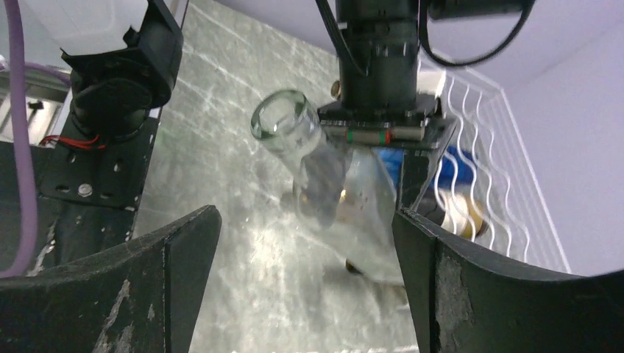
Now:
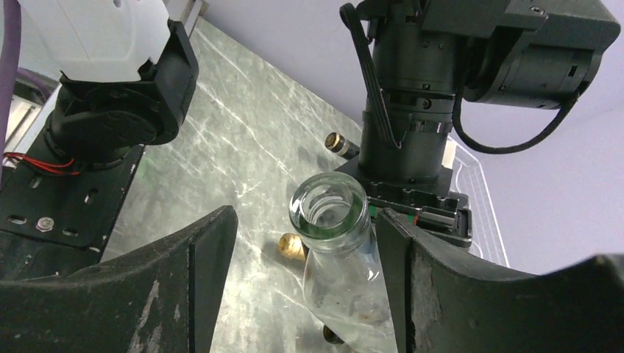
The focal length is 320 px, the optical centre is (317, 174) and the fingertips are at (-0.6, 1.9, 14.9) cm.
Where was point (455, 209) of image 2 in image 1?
[420, 121]
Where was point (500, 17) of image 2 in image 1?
out of view
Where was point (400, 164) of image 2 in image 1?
[375, 91]
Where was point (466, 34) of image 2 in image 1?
out of view
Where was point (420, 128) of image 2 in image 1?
[381, 52]
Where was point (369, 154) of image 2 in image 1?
[346, 87]
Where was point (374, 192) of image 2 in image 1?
[351, 119]
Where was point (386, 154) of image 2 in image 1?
[360, 84]
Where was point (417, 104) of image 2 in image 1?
[376, 31]
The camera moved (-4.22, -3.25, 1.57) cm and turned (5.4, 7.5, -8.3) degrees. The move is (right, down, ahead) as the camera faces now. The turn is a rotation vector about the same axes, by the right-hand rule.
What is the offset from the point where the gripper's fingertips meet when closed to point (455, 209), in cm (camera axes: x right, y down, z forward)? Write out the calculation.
Same point in image 1: (420, 121)
Lens distortion: small
With the camera's turn undone = (420, 121) rotated by (-5.4, -7.5, 8.3) degrees = (379, 165)
Disparity in x = 379 - 455 = -76 px
Pixels from centre = 379 - 317 = 62 px
Depth = (focal length * move right - pixels from centre * move ahead) / disparity = (320 * (-4.22) - 62 * 1.57) / (-76) = (-1350.4 - 97.34) / (-76) = -1447.74 / (-76) = 19.0 cm
Right of the camera = (x - centre x) * depth / focal length = (455 - 317) * 19.0 / 320 = 8.2 cm
Down from the camera = (y - centre y) * depth / focal length = (209 - 174) * 19.0 / 320 = 2.1 cm
Offset = (right, down, depth) - fingertips = (8.2, 2.1, 19.0) - (-0.6, 1.9, 14.9) = (8.8, 0.2, 4.1) cm
Between the fingers? no
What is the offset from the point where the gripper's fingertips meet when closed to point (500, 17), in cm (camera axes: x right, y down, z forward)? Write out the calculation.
Same point in image 1: out of view, so can't triangulate
Estimated depth: about 14.7 cm
Right of the camera = (x - centre x) * depth / focal length = (500 - 317) * 14.7 / 320 = 8.4 cm
Down from the camera = (y - centre y) * depth / focal length = (17 - 174) * 14.7 / 320 = -7.2 cm
Offset = (right, down, depth) - fingertips = (8.4, -7.2, 14.7) - (-0.6, 1.9, 14.9) = (9.0, -9.1, -0.2) cm
Between the fingers? no
